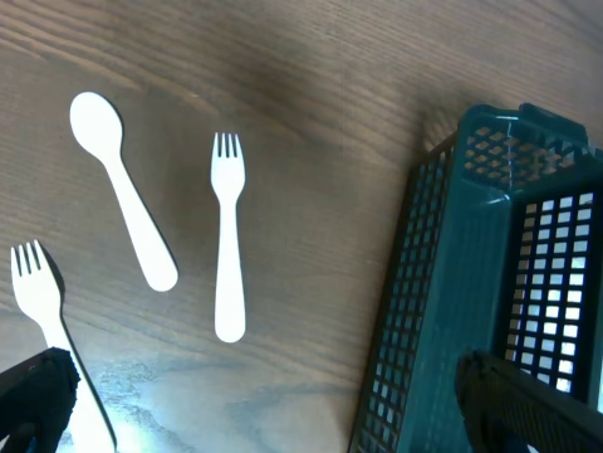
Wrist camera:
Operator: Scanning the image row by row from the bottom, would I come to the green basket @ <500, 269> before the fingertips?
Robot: No.
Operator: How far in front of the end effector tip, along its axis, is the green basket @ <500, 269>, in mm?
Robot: About 228 millimetres.
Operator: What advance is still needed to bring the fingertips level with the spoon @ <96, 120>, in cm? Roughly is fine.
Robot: Still 24 centimetres.
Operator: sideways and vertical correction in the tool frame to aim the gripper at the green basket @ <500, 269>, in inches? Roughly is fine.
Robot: It's 8 inches right and 5 inches down.
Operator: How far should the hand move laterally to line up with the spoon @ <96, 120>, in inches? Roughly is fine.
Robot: Best guess: 5 inches left.
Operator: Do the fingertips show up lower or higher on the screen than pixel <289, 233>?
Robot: The fingertips are lower in the 2D image.
